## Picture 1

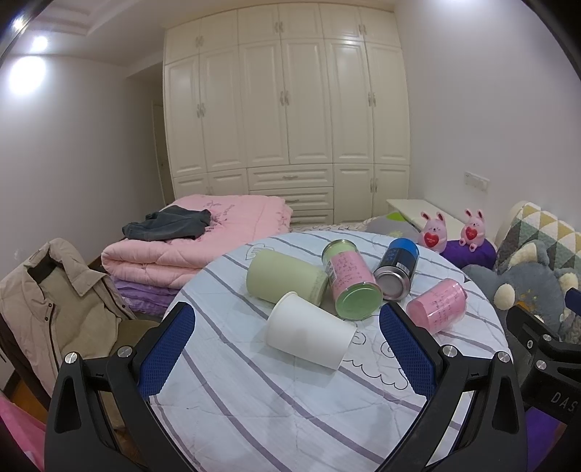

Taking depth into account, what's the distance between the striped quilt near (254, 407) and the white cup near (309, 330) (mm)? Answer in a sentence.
That's roughly 97 millimetres.
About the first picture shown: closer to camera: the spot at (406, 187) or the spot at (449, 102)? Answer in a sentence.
The closer one is the spot at (449, 102).
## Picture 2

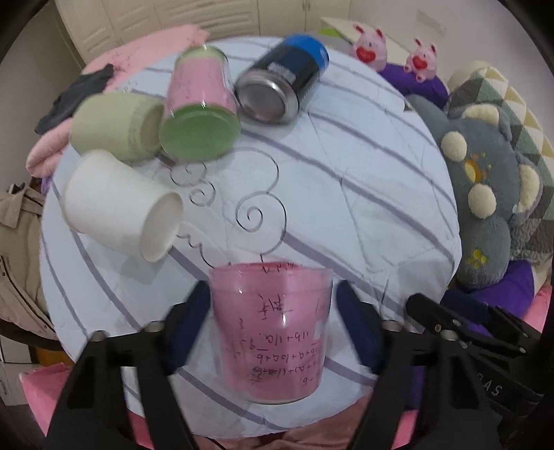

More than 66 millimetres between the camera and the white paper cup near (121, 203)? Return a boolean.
true
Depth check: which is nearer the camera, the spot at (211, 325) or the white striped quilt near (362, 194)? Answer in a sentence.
The spot at (211, 325) is nearer.
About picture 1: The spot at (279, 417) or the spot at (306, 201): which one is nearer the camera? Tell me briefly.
The spot at (279, 417), it seems.
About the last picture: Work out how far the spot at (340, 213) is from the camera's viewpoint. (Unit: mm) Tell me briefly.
153 millimetres.
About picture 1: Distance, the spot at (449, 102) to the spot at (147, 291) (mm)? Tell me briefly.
About 2166 millimetres, straight-line.
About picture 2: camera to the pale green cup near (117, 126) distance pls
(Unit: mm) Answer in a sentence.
I'd say 134 millimetres.
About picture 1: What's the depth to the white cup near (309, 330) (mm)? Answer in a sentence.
The white cup near (309, 330) sits about 207 millimetres away.
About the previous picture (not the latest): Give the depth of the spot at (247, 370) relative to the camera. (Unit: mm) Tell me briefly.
Close to 215 millimetres.
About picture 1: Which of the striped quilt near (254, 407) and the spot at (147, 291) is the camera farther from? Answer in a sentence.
The more distant is the spot at (147, 291).
